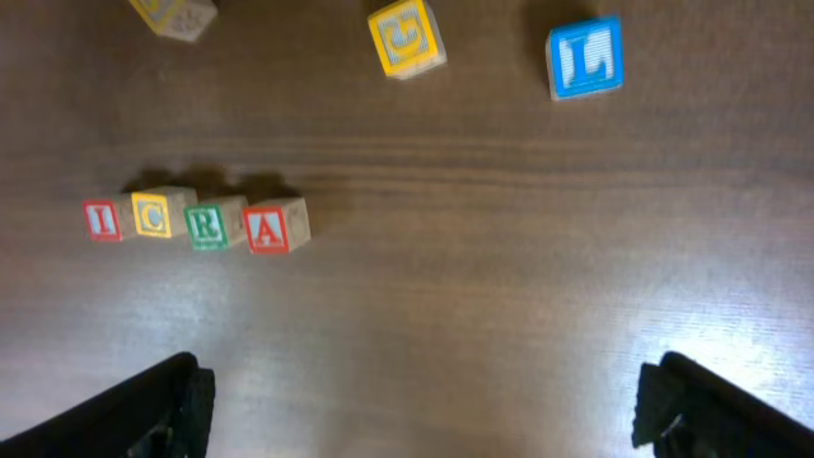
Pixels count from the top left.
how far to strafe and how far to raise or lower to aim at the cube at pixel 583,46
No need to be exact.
Move 8 cm to the right and 7 cm up.
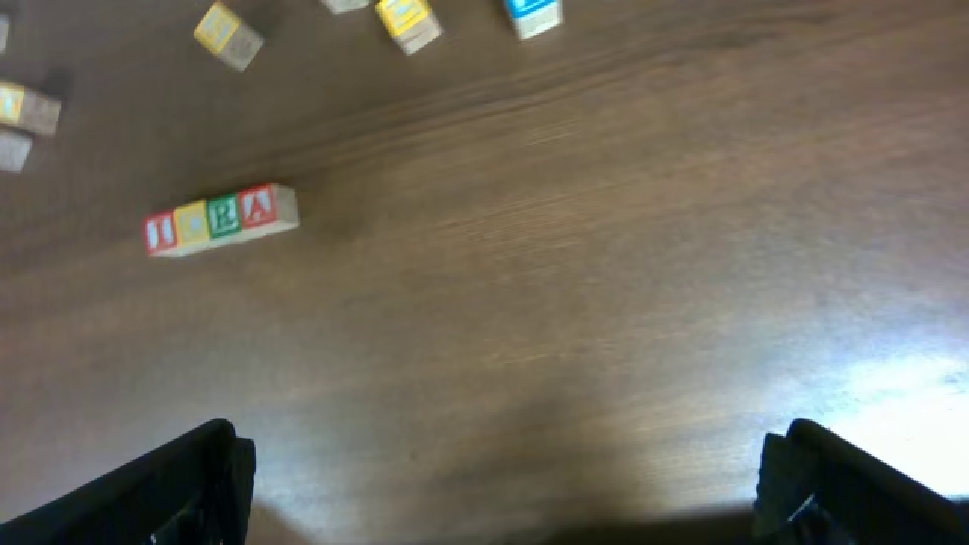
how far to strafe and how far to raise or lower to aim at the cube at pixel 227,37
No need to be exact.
Move 21 cm to the left and 8 cm up.
